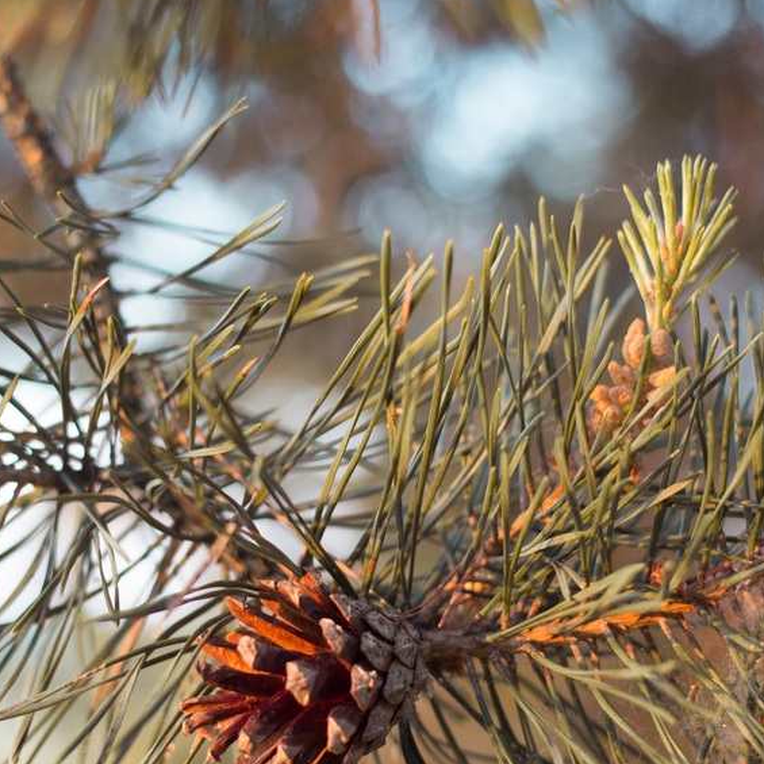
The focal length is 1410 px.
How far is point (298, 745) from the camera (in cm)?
22.7
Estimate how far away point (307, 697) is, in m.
0.223
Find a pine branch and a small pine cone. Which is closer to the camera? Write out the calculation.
Pine branch: at (407, 523), depth: about 25.2 cm
Small pine cone: at (307, 682), depth: about 22.3 cm
Comparison: 22.3 < 25.2
Closer to the camera: small pine cone
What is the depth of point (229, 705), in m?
0.232
